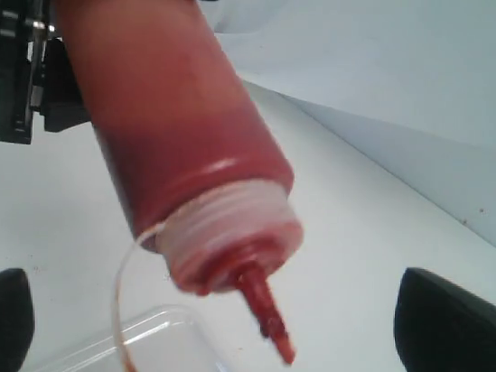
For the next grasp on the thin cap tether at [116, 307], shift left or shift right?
left
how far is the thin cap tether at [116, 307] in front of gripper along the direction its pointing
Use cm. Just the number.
27.5
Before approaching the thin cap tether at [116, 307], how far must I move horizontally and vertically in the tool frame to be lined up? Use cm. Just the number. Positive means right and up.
[-8.7, -18.1]
